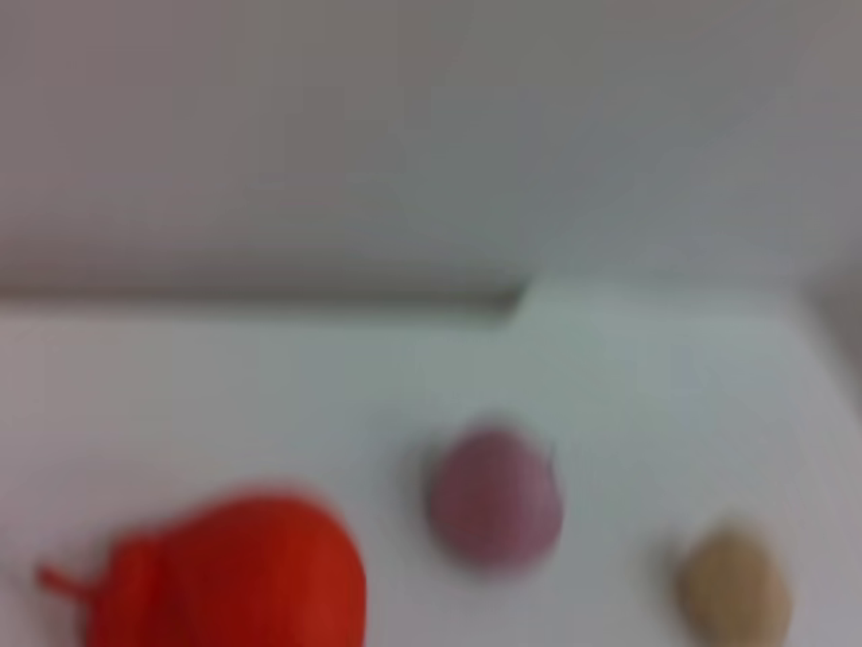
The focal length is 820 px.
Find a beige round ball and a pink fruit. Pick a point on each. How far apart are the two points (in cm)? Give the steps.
Beige round ball: pixel (732, 585), depth ~ 43.2 cm
Pink fruit: pixel (494, 504), depth ~ 35.7 cm
Gap in the image plane ~ 14.2 cm
Depth gap = 43.2 - 35.7 = 7.5 cm
Total distance = sqrt(gap in the image plane**2 + depth gap**2) = sqrt(14.2**2 + 7.5**2) = 16.1 cm
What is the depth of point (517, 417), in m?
0.479
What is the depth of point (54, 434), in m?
0.304
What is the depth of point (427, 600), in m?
0.362
